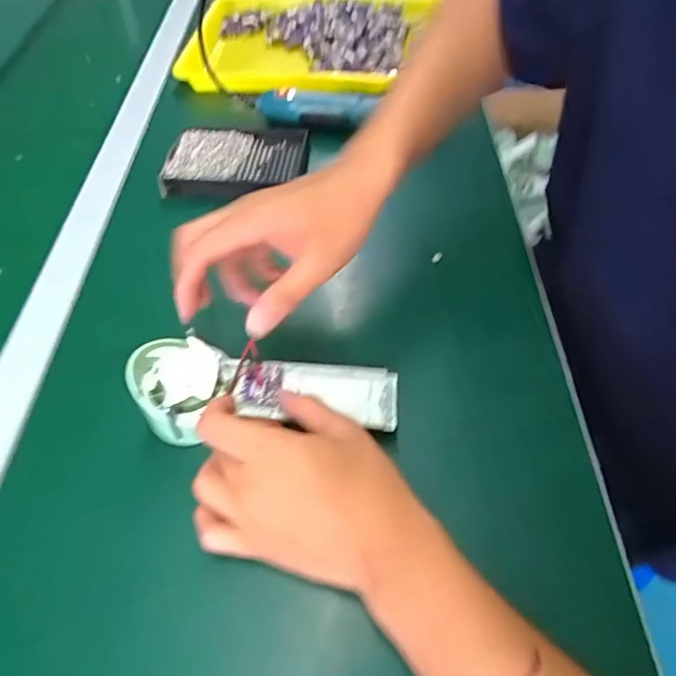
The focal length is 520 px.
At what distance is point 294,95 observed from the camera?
57.7 centimetres

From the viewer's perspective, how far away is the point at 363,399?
14.32 inches

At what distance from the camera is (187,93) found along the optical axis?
640 mm

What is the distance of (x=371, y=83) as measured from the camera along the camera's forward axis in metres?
0.604

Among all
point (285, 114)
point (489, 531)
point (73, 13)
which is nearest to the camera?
point (489, 531)

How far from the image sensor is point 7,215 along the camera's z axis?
565mm

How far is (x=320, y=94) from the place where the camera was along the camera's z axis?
0.579 metres

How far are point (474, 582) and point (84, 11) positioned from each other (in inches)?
46.90

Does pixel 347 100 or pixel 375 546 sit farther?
pixel 347 100

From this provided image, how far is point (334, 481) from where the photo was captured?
0.270 meters

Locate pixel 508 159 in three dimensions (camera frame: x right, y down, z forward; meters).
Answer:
(0.371, -0.389, 1.141)

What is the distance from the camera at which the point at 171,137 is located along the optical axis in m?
0.597

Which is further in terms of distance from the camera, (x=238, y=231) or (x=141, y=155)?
(x=141, y=155)

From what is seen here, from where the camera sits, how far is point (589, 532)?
30.6 cm

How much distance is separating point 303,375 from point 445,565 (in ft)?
0.518

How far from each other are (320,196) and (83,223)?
1.012ft

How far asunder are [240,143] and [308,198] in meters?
0.271

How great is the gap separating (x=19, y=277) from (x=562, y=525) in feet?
1.771

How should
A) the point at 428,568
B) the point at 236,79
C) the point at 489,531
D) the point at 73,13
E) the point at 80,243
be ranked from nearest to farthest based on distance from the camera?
the point at 428,568, the point at 489,531, the point at 80,243, the point at 236,79, the point at 73,13

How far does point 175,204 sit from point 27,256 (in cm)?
17.3

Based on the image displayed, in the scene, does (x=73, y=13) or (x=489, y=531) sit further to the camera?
(x=73, y=13)

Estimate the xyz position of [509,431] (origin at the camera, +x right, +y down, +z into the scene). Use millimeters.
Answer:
(116, 63, 355)

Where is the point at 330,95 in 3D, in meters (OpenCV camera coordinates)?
(-0.008, -0.269, 0.579)
